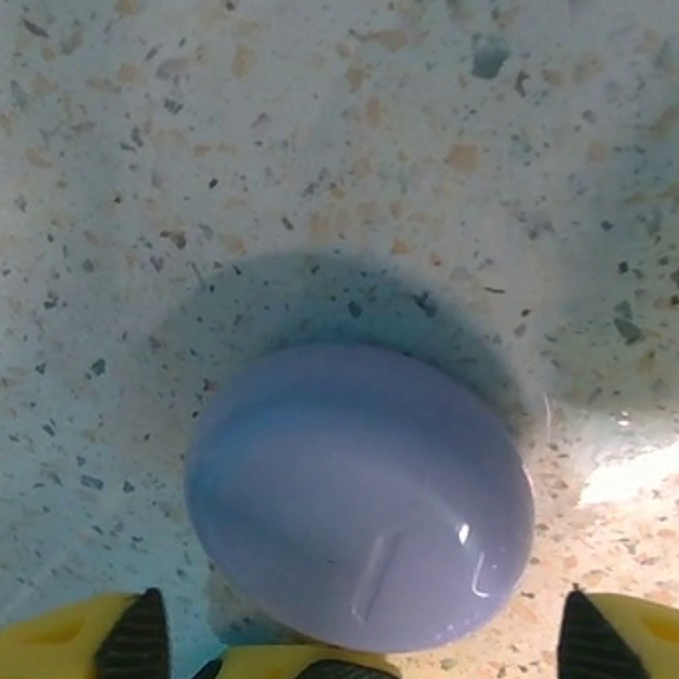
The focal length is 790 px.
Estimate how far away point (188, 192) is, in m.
0.104
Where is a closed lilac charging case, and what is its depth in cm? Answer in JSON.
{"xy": [360, 496], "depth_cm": 9.6}
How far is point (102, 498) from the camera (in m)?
0.145
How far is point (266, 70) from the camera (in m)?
0.092
